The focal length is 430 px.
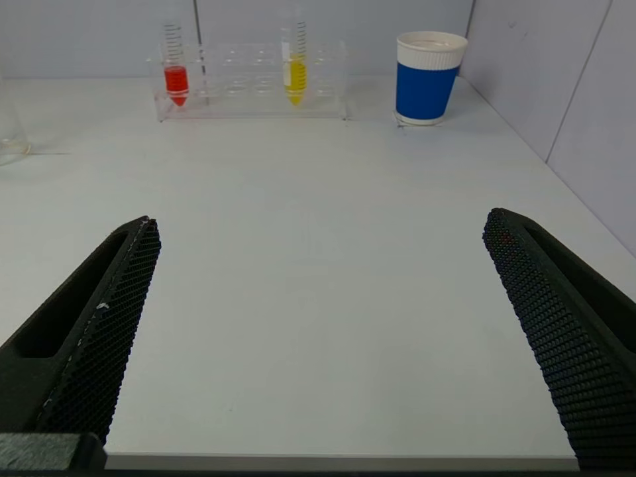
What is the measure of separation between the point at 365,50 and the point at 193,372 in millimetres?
573

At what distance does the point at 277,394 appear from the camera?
236 millimetres

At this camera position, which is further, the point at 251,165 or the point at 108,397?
the point at 251,165

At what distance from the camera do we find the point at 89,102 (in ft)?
1.901

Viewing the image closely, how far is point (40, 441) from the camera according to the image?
2.27 inches

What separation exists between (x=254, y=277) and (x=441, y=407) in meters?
0.150

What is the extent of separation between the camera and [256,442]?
21.4cm

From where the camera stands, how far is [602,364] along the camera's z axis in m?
0.079

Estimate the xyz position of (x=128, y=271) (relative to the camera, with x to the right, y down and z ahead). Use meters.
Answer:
(-0.045, 0.008, 0.099)

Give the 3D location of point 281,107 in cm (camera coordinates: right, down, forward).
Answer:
(-4.7, -16.6, 54.9)

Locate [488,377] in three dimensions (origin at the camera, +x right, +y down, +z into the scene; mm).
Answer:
(97, 80, 251)

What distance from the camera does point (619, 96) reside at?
0.361 meters

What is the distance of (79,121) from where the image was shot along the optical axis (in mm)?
529

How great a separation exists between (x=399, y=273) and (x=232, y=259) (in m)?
0.125

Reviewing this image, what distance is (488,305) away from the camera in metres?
0.298

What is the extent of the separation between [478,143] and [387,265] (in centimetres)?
24.8

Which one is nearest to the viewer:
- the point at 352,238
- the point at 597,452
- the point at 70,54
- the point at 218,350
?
the point at 597,452

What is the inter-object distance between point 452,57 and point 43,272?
0.448 metres

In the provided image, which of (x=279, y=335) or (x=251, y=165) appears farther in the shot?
(x=251, y=165)

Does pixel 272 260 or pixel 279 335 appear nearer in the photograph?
pixel 279 335

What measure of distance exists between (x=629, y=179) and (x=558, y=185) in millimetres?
78

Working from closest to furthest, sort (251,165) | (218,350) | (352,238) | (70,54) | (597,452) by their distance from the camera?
1. (597,452)
2. (218,350)
3. (352,238)
4. (251,165)
5. (70,54)

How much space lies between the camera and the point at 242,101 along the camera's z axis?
1.807 ft
